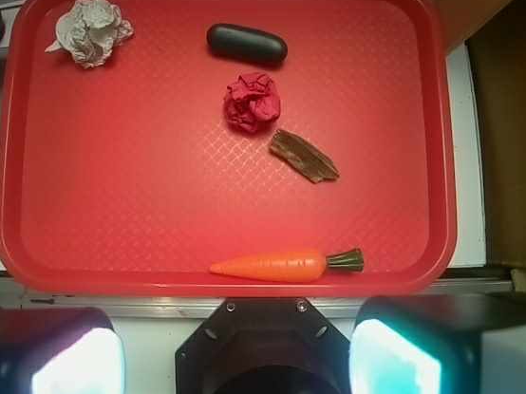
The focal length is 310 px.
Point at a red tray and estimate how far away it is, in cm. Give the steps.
Location: (223, 276)
Endpoints: (0, 137), (450, 137)
Size in the image = 450 - 0 = 450 px
Physical size ≈ 41.6 cm
Distance = focal length × physical size / size in the image = 310 × 41.6 / 450 = 28.7 cm
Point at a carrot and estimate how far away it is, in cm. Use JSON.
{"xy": [275, 263], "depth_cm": 26.0}
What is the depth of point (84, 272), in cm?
28.4
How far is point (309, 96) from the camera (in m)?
0.29
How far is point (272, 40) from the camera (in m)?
0.28
